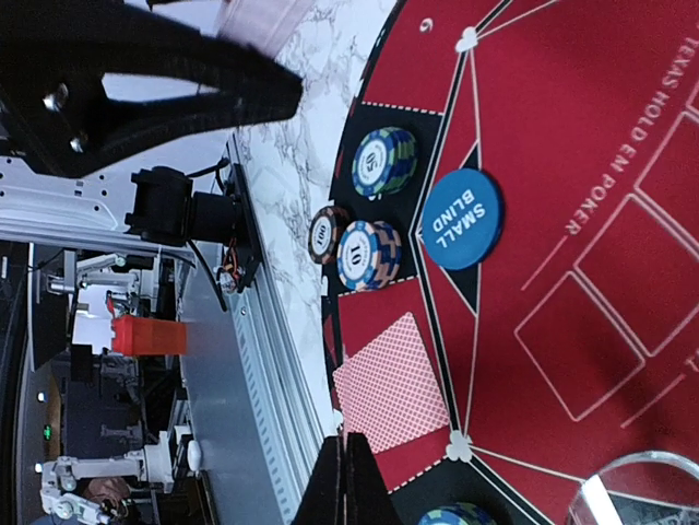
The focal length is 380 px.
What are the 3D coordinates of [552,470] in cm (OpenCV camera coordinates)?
(8.2, 8.2, 11.4)

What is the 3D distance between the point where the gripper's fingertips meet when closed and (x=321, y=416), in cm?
18.1

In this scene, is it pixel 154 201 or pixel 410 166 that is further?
pixel 154 201

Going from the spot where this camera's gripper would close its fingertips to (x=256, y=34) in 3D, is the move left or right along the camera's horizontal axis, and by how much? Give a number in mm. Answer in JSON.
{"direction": "left", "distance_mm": 20}

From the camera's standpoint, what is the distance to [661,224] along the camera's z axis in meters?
0.094

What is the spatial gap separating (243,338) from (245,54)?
39.1 centimetres

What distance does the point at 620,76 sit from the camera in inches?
4.14

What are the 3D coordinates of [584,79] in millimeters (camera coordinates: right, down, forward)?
(99, -73, 119)

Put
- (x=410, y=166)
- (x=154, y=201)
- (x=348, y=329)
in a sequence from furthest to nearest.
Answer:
(x=154, y=201)
(x=348, y=329)
(x=410, y=166)

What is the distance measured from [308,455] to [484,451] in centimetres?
17.4

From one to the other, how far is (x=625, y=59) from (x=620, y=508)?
0.163m

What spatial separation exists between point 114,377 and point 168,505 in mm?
1149

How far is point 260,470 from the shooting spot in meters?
0.354

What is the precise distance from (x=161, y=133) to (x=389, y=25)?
21.7cm

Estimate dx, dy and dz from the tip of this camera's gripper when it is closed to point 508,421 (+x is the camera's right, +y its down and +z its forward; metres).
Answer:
(0.068, 0.015, 0.043)

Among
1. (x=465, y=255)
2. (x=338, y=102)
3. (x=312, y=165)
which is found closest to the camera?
(x=465, y=255)

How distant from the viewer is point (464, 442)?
6.03 inches

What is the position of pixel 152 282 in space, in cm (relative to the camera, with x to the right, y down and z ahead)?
(-67.7, 8.3, 124.3)

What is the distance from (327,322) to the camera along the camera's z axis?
26.7cm

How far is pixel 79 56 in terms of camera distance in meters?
0.057

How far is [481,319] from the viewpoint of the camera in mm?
157

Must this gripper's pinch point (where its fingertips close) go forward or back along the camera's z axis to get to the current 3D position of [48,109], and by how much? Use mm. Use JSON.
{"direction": "back", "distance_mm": 20}

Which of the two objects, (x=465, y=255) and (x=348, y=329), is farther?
(x=348, y=329)

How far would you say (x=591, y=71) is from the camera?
0.116 meters

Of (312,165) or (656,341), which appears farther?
(312,165)

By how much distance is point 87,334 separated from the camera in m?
3.198

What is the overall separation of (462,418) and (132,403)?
3195 millimetres
